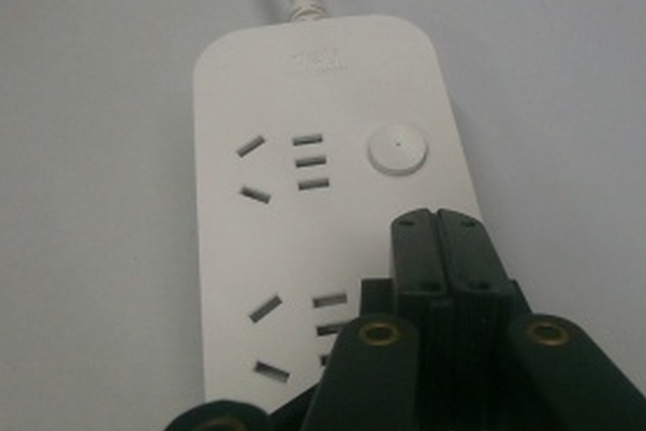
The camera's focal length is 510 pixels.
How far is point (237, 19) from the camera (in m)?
0.185
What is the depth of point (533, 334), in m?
0.067
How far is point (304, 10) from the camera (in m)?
0.158
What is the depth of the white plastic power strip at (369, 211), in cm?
12.2
